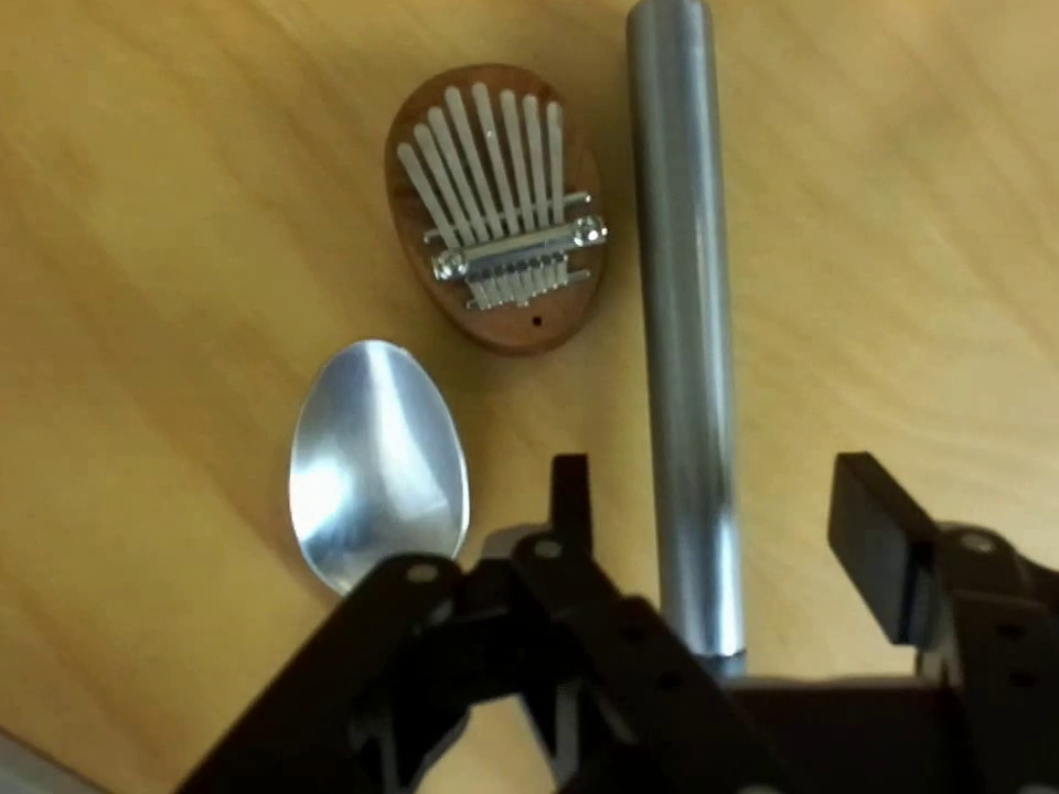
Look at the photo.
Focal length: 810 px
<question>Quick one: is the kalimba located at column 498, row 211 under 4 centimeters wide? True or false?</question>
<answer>false</answer>
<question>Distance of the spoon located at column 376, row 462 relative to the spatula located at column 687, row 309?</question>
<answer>approx 8.1 centimeters</answer>
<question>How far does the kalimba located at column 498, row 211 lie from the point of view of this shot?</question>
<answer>Close to 19.6 centimeters.</answer>
